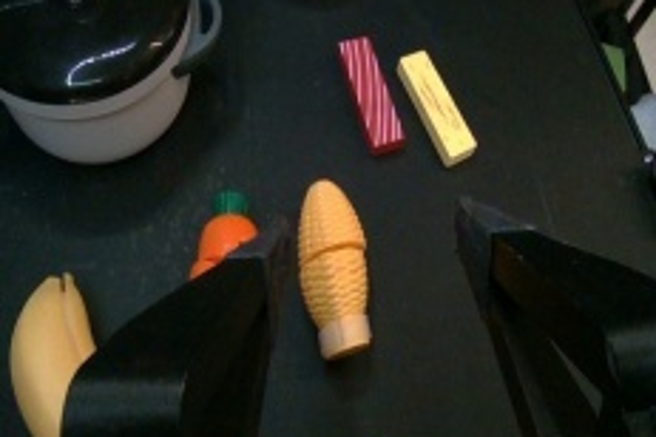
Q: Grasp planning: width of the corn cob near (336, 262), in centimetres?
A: About 3.7 cm
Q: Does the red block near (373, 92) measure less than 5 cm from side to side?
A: Yes
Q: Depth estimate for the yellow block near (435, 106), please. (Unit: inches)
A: About 13.1 in
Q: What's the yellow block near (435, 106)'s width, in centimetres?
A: About 2.9 cm
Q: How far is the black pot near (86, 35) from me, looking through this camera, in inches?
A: About 8.8 in
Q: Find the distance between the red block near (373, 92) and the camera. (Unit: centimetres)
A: About 32.3 cm
